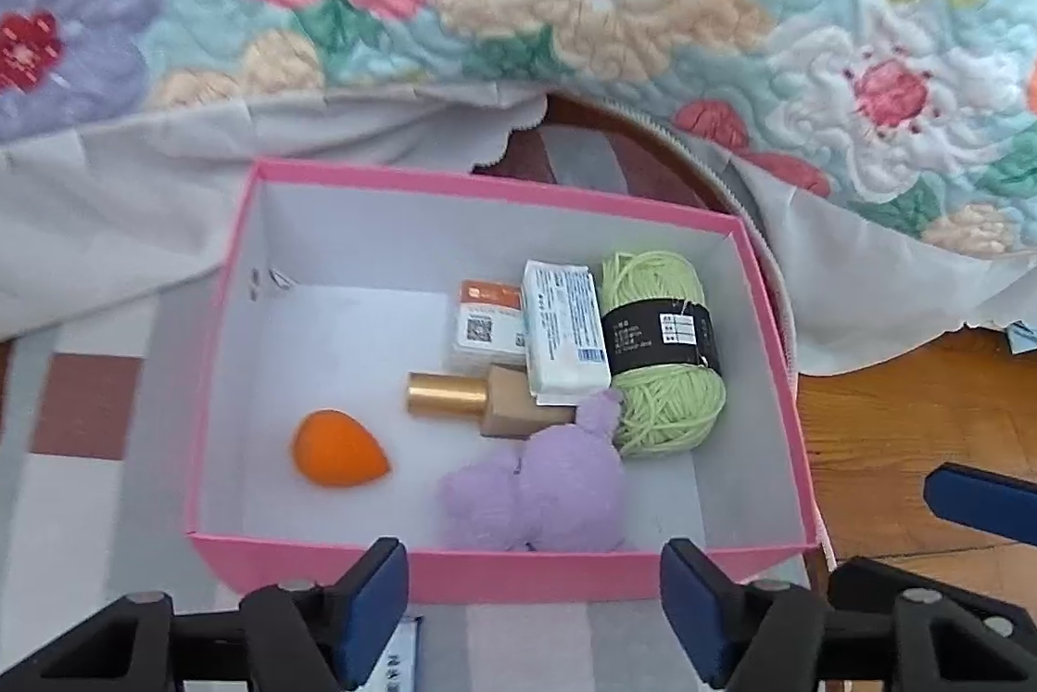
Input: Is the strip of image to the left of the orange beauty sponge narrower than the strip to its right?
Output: Yes
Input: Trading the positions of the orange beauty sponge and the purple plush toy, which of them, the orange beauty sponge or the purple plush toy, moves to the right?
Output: The orange beauty sponge
